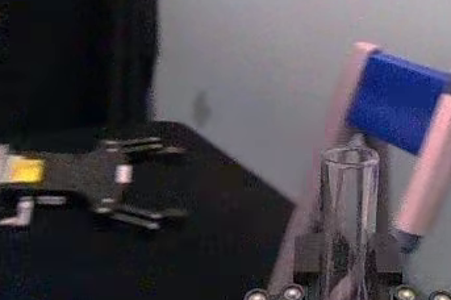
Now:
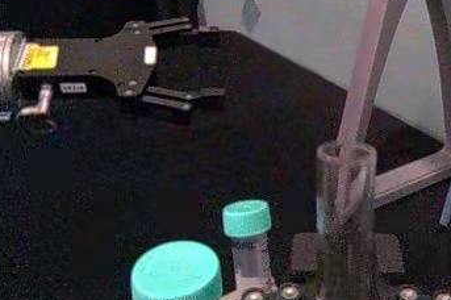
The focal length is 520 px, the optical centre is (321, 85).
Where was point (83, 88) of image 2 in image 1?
[60, 202]
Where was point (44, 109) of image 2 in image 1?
[22, 221]
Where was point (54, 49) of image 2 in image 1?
[38, 164]
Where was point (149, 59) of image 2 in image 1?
[122, 178]
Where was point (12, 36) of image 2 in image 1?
[1, 149]
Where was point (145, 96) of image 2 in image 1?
[116, 214]
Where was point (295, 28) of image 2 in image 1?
[243, 133]
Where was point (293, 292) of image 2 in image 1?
on the gripper
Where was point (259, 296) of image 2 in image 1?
on the gripper
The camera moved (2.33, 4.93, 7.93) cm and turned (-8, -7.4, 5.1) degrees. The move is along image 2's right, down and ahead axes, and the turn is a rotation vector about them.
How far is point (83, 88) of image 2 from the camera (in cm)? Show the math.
In image 1: (60, 202)
Lens distortion: small
With the camera's turn undone = (60, 202) rotated by (8, 7.4, -5.1) degrees = (151, 142)
Disparity in x = 151 − 83 = 68 px
Pixels from centre = 151 − 321 = -170 px
Depth = (focal length × move right − pixels from centre × move ahead) ÷ disparity = (520 × 2.33 − (-170) × 7.93) ÷ 68 = (1211.6 − (-1348.1)) ÷ 68 = 2559.7 ÷ 68 = 37.6 cm
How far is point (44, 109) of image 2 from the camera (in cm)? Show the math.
In image 1: (22, 221)
Lens distortion: small
With the camera's turn undone = (22, 221) rotated by (8, 7.4, -5.1) degrees = (121, 161)
Disparity in x = 121 − 44 = 77 px
Pixels from centre = 121 − 321 = -200 px
Depth = (focal length × move right − pixels from centre × move ahead) ÷ disparity = (520 × 2.33 − (-200) × 7.93) ÷ 77 = (1211.6 − (-1586)) ÷ 77 = 2797.6 ÷ 77 = 36.3 cm
